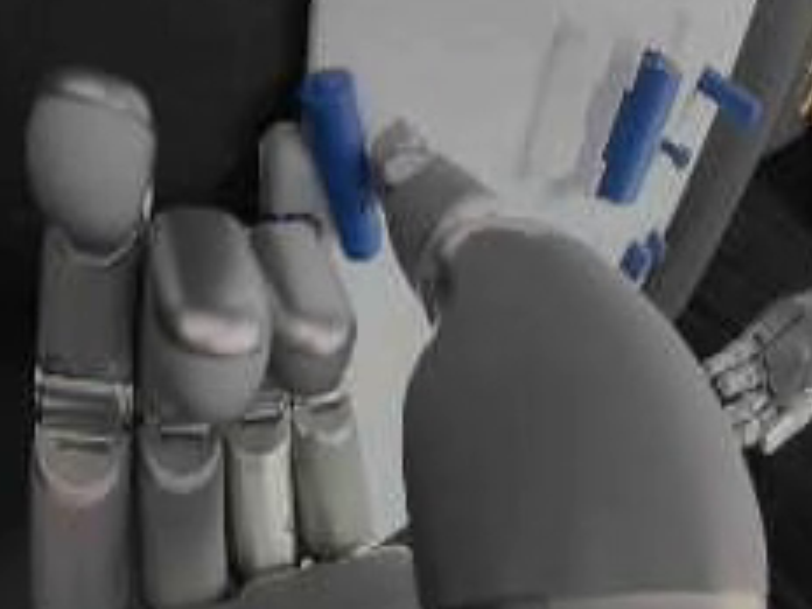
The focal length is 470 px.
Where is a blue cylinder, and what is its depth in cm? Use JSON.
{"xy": [334, 134], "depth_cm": 12.7}
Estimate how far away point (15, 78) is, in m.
0.086
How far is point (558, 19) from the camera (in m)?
0.167
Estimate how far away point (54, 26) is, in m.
0.086
